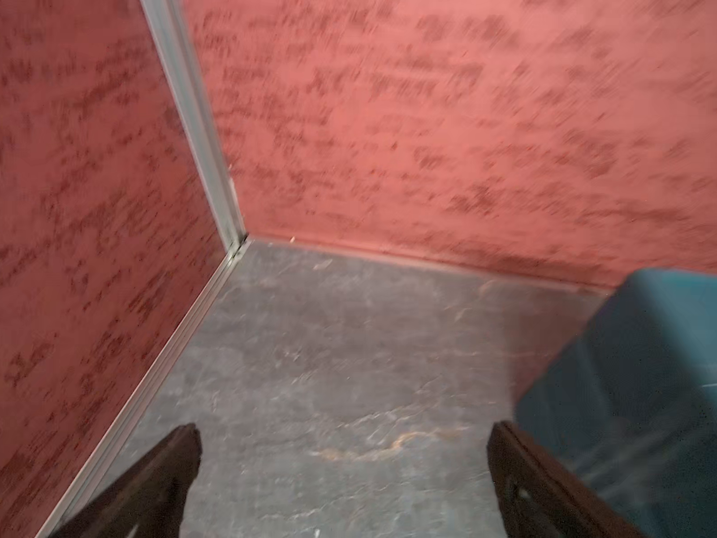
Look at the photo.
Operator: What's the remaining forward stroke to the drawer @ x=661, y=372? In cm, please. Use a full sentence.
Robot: For the fingertips to be even with the drawer @ x=661, y=372, the arm must advance 7.5 cm.
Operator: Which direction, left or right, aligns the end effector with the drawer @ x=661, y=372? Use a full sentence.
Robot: With the gripper as reference, the drawer @ x=661, y=372 sits to the right.
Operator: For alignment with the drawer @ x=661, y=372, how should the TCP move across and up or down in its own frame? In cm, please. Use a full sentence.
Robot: The in-plane displacement from the gripper axis to the drawer @ x=661, y=372 amounts to 19.7 cm right and 5.1 cm down.
